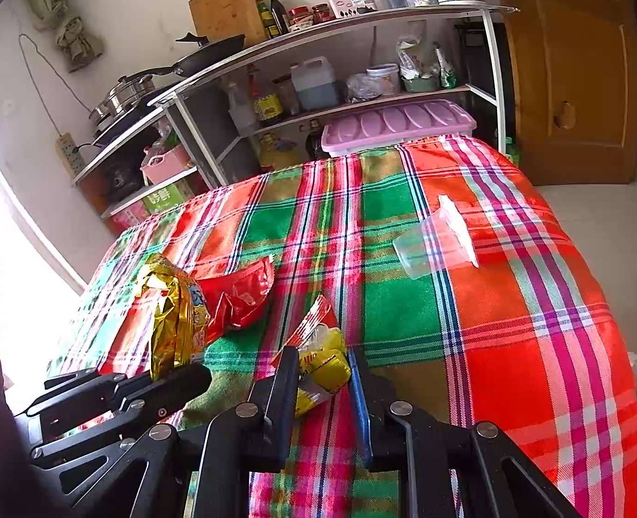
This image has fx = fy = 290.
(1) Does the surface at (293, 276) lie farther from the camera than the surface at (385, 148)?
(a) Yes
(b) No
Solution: b
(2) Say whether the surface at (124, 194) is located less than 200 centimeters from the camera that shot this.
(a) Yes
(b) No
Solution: a
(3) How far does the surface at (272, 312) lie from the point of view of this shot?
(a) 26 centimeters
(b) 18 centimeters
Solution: b
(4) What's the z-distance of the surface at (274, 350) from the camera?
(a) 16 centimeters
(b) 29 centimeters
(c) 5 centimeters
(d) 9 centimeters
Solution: a
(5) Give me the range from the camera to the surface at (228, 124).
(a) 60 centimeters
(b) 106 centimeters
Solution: b
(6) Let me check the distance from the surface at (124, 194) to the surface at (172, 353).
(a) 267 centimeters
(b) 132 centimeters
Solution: b
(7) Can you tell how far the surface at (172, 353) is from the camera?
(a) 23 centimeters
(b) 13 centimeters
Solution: b
